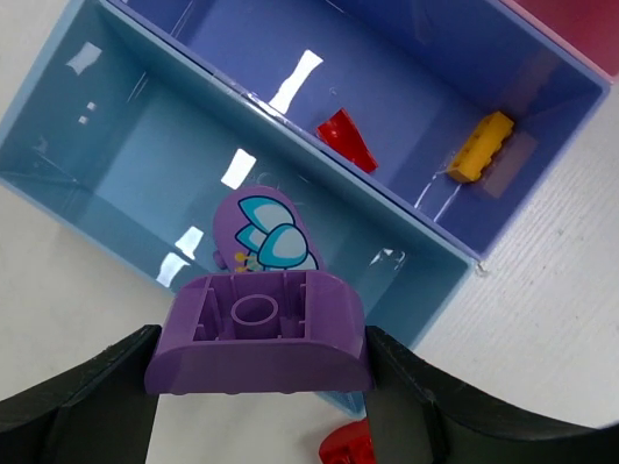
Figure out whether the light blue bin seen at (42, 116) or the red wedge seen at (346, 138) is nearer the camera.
light blue bin
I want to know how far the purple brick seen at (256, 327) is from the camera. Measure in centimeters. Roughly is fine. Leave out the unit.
12
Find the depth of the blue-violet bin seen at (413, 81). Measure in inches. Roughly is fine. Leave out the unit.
9
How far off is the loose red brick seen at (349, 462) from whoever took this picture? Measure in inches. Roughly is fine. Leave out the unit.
9
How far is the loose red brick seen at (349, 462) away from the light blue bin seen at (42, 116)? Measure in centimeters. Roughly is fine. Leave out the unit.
21
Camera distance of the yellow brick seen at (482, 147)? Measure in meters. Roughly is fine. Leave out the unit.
0.21
